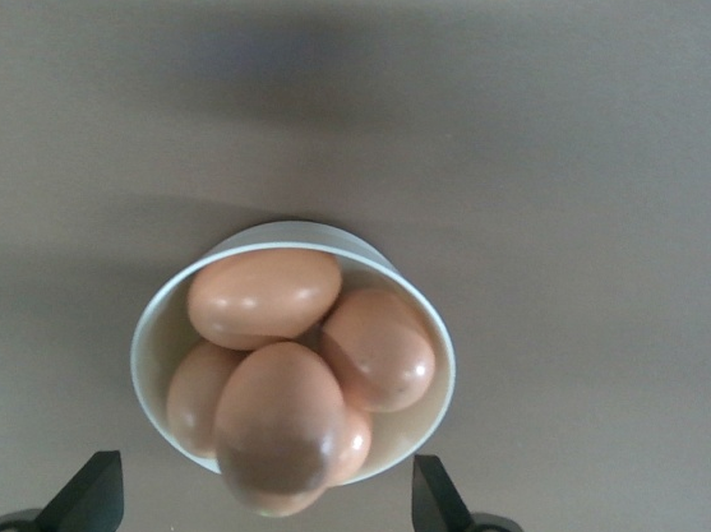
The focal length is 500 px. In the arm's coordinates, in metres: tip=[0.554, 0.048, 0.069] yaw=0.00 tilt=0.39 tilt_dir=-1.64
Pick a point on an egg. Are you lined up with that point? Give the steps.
Egg: pixel (278, 424)
Spot straight below the gripper: (273, 466)
Error right in the image ≈ 0.002 m
Error up in the image ≈ 0.012 m
Image right, in the arm's axes = (cos(yaw), sin(yaw)) = (cos(0.00), sin(0.00)) = (1.000, 0.000)
Image up, in the arm's axes = (-sin(yaw), cos(yaw)) = (0.000, 1.000)
Move = error right * image right + error up * image up = 0.002 * (1.000, 0.000) + 0.012 * (0.000, 1.000) = (0.002, 0.012) m
Target = tip + move = (0.554, 0.048) + (0.002, 0.012) = (0.556, 0.060) m
Distance to move = sqrt(0.002^2 + 0.012^2) = 0.012 m
Lined up (within 0.02 m)? 0.012 < 0.02, so yes
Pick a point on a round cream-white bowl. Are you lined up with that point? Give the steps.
Round cream-white bowl: pixel (155, 350)
Spot straight below the gripper: (273, 466)
Error right in the image ≈ -0.048 m
Error up in the image ≈ 0.018 m
Image right, in the arm's axes = (cos(yaw), sin(yaw)) = (cos(0.00), sin(0.00)) = (1.000, 0.000)
Image up, in the arm's axes = (-sin(yaw), cos(yaw)) = (0.000, 1.000)
Move = error right * image right + error up * image up = -0.048 * (1.000, 0.000) + 0.018 * (0.000, 1.000) = (-0.048, 0.018) m
Target = tip + move = (0.554, 0.048) + (-0.048, 0.018) = (0.506, 0.066) m
Distance to move = sqrt((-0.048)^2 + 0.018^2) = 0.051 m
Lined up (within 0.02 m)? 0.051 >= 0.02, so no
